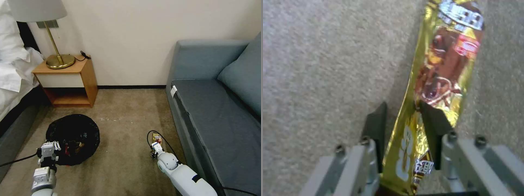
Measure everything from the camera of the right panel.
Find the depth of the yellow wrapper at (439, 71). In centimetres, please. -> 12.7 cm.
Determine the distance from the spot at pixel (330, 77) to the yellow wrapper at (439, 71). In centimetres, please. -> ~10.1 cm
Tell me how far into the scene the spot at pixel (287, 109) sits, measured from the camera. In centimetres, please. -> About 10.9 cm.
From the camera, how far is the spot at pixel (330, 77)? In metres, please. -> I'd say 0.120 m.
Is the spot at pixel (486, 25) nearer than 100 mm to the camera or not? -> Nope
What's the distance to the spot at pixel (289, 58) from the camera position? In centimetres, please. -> Close to 11.6 cm.
